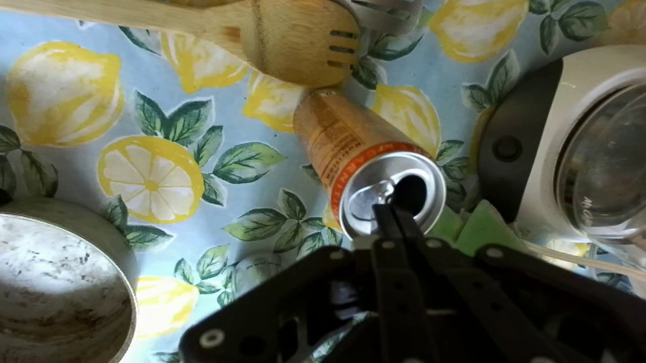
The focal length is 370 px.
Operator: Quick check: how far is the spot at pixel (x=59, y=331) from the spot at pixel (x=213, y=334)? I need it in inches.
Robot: roughly 13.1 inches
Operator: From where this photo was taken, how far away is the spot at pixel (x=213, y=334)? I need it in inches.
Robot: roughly 3.4 inches
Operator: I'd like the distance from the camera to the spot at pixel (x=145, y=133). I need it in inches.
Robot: roughly 11.2 inches
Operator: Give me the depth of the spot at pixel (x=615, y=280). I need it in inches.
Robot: roughly 18.9 inches
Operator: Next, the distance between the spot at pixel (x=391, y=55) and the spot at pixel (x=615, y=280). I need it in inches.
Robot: roughly 17.0 inches
